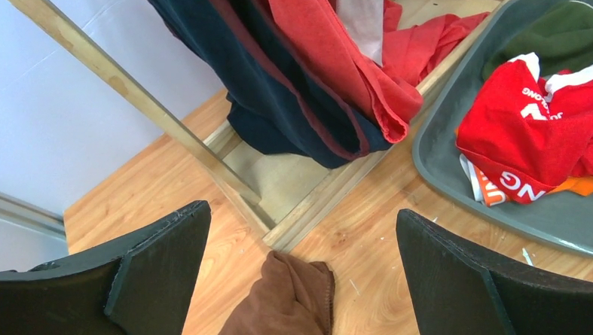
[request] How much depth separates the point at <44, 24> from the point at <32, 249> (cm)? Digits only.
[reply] 35.2
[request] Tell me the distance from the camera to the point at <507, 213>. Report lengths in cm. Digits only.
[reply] 37.4
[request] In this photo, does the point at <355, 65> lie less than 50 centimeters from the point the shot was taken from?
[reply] yes
